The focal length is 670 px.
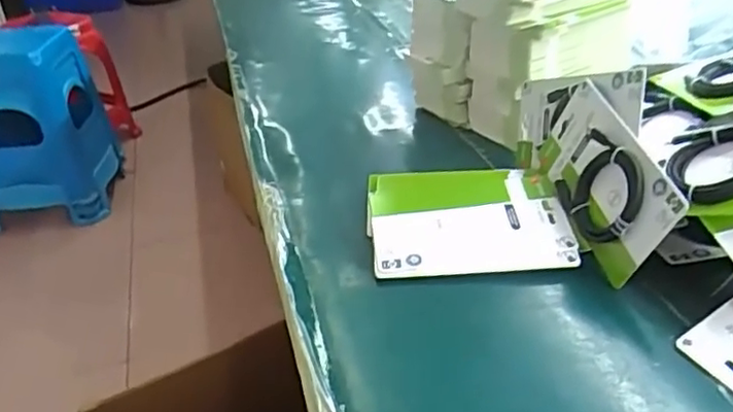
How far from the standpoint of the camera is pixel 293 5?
59.17 inches

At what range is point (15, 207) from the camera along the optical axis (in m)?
2.013

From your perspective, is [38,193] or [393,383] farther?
[38,193]

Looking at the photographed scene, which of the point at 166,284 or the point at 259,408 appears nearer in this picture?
the point at 259,408

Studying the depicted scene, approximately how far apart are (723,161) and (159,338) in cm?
181.2

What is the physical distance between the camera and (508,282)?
22.90 inches

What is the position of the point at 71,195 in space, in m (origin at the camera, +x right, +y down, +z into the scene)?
(-0.881, -0.032, 1.987)

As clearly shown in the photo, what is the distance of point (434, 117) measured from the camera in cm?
93.2

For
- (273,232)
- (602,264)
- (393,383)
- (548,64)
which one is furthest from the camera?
(548,64)

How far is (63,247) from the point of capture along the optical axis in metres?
2.080

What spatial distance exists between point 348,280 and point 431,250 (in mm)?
81

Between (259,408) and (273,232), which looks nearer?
(273,232)

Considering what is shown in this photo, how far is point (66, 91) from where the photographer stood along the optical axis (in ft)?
6.521

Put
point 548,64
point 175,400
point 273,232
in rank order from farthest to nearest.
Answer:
point 175,400
point 548,64
point 273,232

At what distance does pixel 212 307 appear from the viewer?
2036mm

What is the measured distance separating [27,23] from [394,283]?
1789mm

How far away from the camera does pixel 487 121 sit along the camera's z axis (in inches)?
32.65

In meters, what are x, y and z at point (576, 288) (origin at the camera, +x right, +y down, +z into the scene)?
(0.181, 0.072, 0.575)

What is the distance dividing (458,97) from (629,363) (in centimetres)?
46.1

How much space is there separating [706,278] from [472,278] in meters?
0.193

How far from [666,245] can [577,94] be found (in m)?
0.168

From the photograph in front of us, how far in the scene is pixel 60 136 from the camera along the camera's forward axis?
6.322 ft

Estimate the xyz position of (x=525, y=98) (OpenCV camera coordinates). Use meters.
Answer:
(0.179, -0.121, 0.749)
